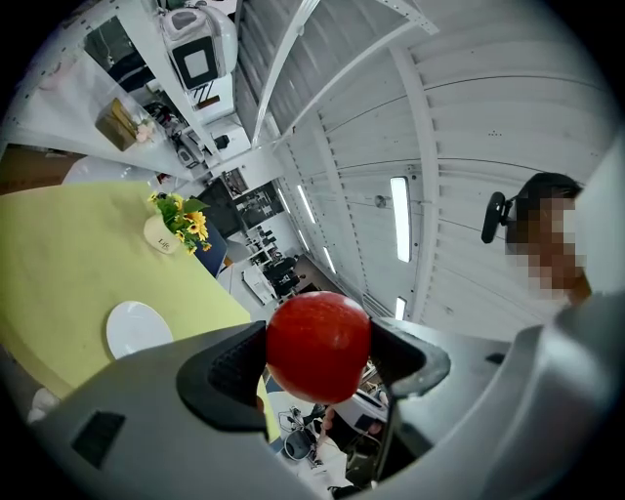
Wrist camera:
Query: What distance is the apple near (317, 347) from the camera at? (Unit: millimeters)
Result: 79 millimeters
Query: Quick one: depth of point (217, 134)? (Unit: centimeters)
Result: 144.4 centimeters
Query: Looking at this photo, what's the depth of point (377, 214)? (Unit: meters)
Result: 2.580 meters
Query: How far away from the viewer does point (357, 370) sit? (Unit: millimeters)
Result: 82 millimeters
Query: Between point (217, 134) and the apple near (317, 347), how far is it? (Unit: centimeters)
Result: 246.1 centimeters
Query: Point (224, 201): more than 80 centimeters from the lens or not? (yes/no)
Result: yes
